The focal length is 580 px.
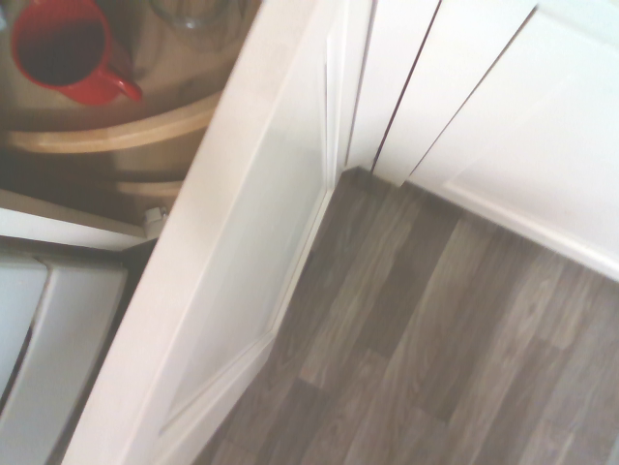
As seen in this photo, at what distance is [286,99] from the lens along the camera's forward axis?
0.227 m

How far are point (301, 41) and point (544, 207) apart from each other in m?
0.627

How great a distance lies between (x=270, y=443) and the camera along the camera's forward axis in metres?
0.973

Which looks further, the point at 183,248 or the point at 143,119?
the point at 143,119

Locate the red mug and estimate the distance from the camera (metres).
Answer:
[64, 54], 0.560 metres

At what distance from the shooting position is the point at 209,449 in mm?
976

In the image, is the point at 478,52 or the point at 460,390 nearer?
the point at 478,52

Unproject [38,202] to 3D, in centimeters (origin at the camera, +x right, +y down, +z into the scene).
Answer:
(-27.1, -2.5, 58.8)

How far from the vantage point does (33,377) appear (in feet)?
2.419

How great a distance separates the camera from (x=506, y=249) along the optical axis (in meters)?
0.980

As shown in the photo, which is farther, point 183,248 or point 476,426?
point 476,426

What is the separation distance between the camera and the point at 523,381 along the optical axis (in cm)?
96.4

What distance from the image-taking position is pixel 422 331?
0.974 m

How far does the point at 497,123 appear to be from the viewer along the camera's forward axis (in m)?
0.558

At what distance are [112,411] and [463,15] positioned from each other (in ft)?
1.131

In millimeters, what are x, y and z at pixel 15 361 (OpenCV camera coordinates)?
(-346, 158, 696)

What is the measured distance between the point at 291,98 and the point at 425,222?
30.58 inches

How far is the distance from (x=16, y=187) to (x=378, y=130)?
544mm
